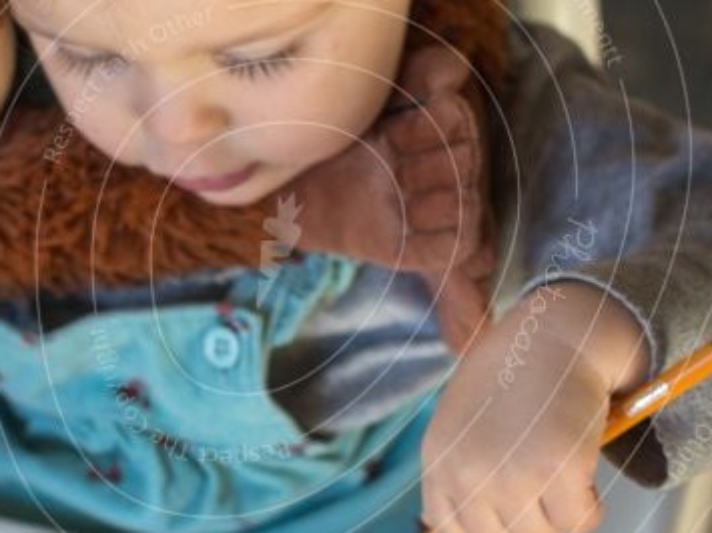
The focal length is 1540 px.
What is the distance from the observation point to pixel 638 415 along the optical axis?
38 centimetres

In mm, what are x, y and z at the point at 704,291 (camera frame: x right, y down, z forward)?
(88, 6, 396)

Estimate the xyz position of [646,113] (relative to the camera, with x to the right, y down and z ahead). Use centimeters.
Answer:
(8, -4, 44)

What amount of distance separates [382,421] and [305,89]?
0.11m

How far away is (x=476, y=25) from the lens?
1.37 ft

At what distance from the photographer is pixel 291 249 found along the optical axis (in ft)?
1.44

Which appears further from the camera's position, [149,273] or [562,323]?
[149,273]

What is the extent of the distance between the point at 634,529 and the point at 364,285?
103mm

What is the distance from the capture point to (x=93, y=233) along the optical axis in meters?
0.44

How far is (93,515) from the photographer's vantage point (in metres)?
0.46

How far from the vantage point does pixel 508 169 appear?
17.0 inches

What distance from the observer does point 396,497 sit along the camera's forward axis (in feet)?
1.52

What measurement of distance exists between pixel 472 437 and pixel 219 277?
100 millimetres

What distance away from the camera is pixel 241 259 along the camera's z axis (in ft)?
1.45

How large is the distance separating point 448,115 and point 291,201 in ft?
0.16

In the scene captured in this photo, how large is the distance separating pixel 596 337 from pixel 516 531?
0.06 m

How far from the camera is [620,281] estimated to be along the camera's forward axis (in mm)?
389

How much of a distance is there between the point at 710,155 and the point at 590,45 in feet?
0.24

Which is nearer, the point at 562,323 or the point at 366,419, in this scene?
the point at 562,323

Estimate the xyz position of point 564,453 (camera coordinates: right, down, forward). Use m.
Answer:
(0.05, 0.05, 0.38)
